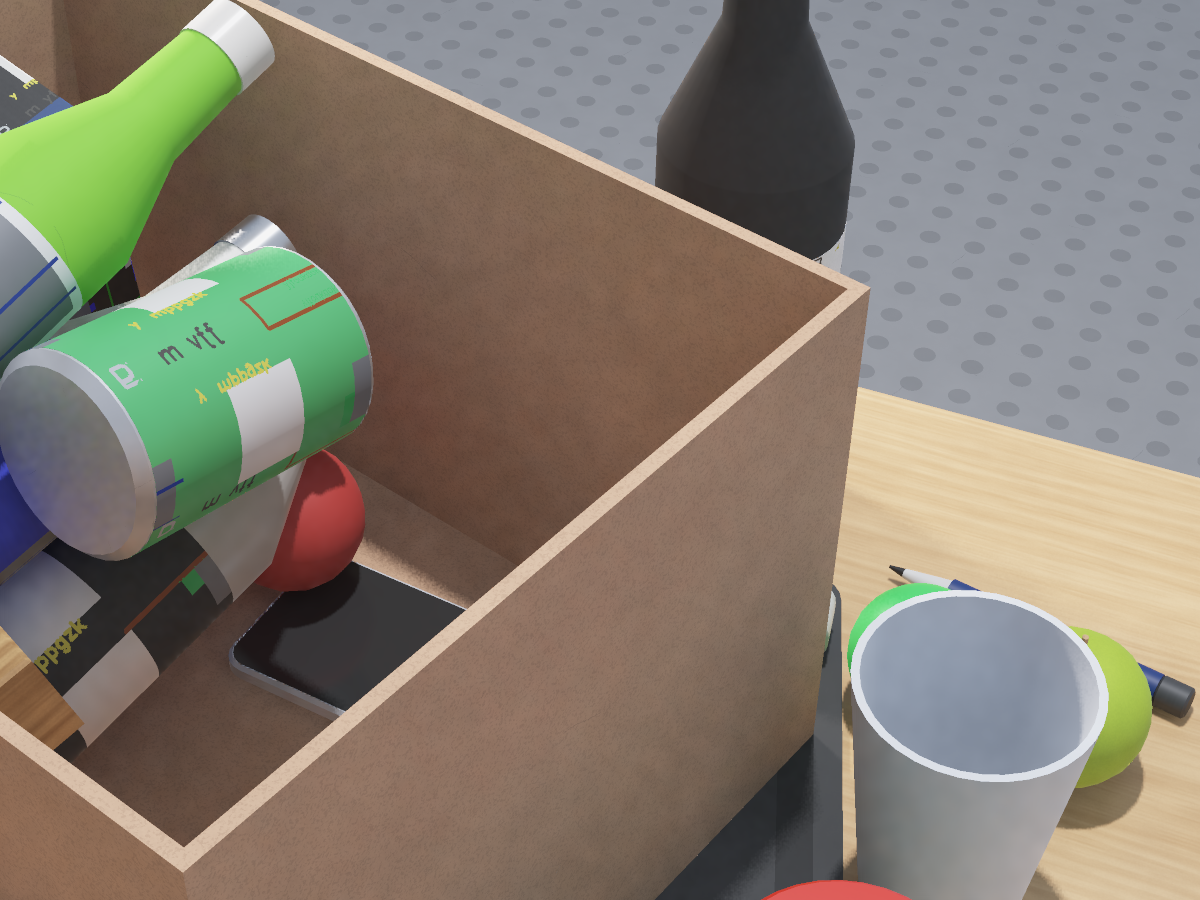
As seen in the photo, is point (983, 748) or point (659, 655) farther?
point (983, 748)

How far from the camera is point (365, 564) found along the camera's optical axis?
89.7 centimetres

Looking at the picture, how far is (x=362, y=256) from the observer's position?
2.797ft

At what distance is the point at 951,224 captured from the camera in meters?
2.25

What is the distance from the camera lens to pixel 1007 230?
88.50 inches

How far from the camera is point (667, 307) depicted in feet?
2.46

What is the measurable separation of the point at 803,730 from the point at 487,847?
0.21 meters

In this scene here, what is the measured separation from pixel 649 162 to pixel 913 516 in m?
1.44

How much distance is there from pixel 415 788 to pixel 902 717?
243mm

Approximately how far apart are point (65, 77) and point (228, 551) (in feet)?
0.84

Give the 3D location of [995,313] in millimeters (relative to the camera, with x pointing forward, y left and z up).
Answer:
(2142, -397, 137)

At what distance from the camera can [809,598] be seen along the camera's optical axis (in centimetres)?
76.8

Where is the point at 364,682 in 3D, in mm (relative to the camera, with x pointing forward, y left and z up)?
(837, 92, -91)

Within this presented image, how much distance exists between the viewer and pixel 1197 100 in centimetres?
244.2

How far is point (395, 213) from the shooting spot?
0.82 m

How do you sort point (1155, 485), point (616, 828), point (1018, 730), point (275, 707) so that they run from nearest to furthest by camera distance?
point (616, 828) < point (1018, 730) < point (275, 707) < point (1155, 485)

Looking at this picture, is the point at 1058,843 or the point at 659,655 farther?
the point at 1058,843
